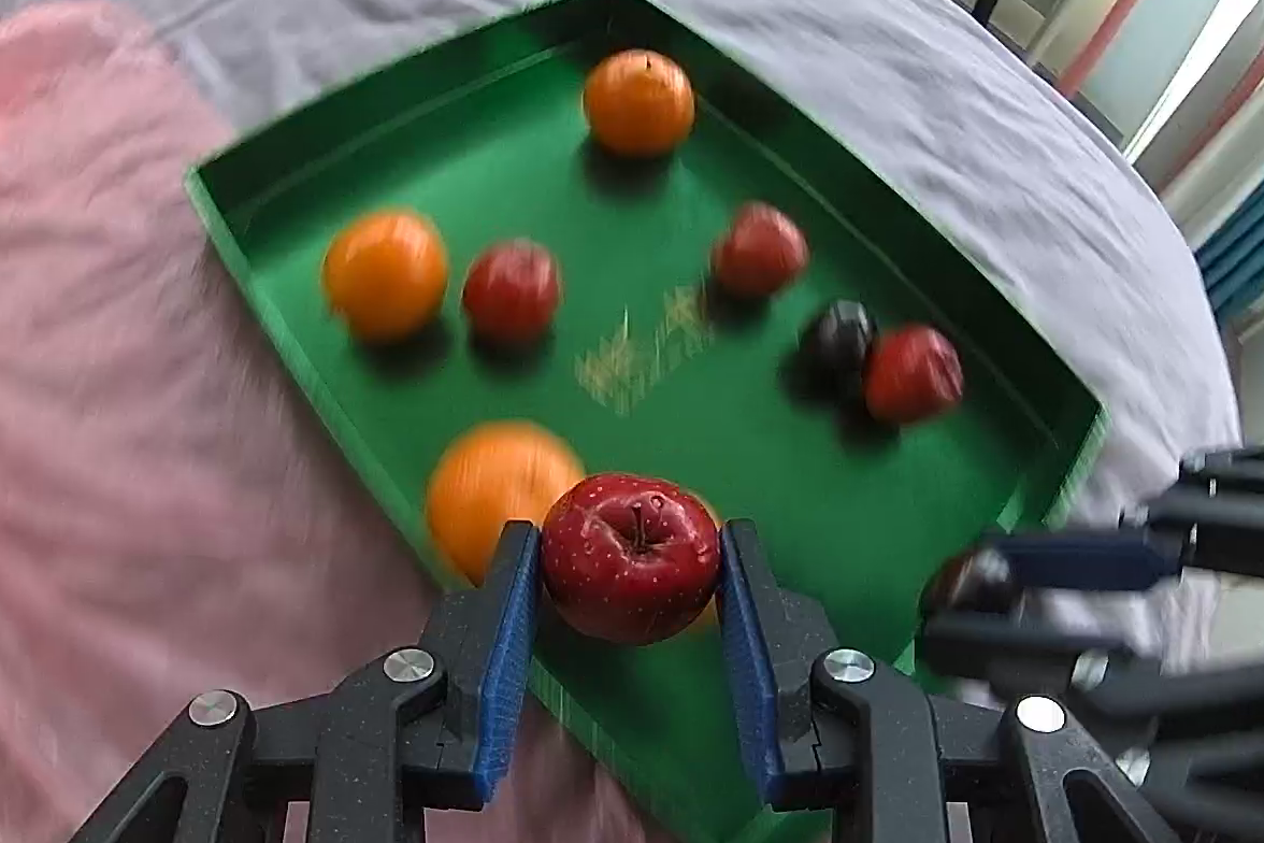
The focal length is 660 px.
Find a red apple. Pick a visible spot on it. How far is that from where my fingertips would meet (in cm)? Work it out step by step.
Where the fingertips would meet: pixel (621, 540), depth ≈ 13.1 cm
Red apple: pixel (631, 570), depth ≈ 10.1 cm
Forward = object depth - fingertip depth = 10.1 - 13.1 = -3.0 cm
Right of the fingertips ≈ 0.2 cm
Down from the fingertips ≈ -0.3 cm
Distance = √(forward² + right² + down²) = √((-3.0)² + 0.2² + (-0.3)²) = 3.0 cm
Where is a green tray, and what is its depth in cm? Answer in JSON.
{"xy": [276, 247], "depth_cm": 22.1}
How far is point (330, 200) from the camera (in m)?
0.23
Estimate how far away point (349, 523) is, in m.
0.18
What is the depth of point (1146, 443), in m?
0.23
